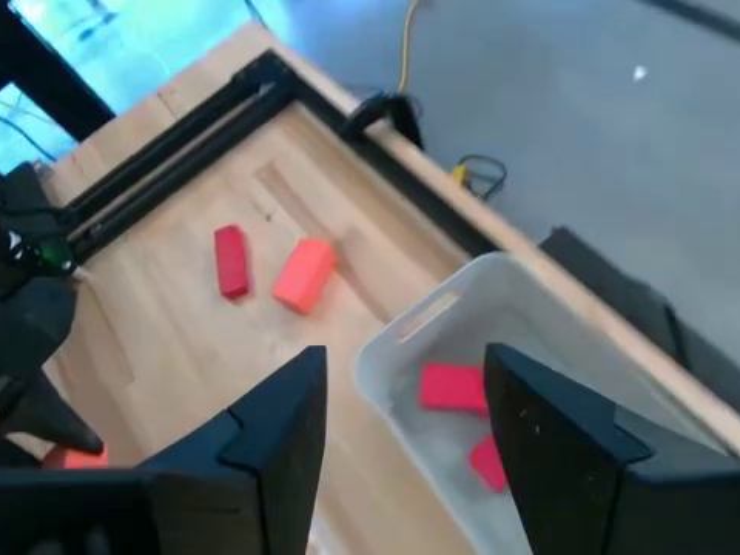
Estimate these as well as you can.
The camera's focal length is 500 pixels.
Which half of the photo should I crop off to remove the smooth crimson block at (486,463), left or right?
Right
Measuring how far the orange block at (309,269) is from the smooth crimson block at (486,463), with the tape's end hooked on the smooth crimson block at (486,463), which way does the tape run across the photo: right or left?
Left
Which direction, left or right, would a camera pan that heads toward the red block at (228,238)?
Left
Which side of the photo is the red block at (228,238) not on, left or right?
Right
